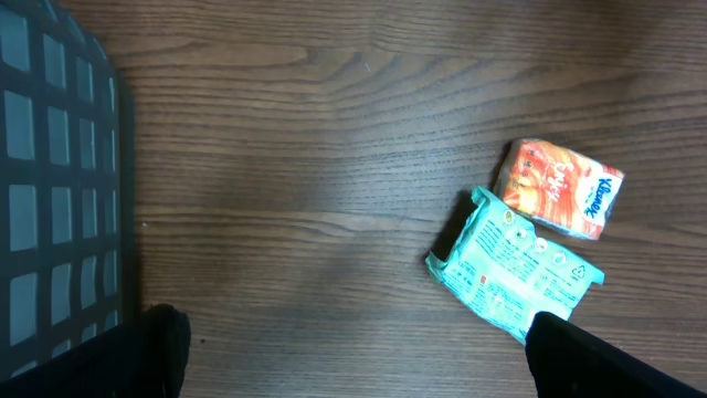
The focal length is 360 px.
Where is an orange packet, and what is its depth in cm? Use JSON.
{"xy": [556, 184], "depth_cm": 25.0}
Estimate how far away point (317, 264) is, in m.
0.268
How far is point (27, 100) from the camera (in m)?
0.145
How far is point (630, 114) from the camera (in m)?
0.279
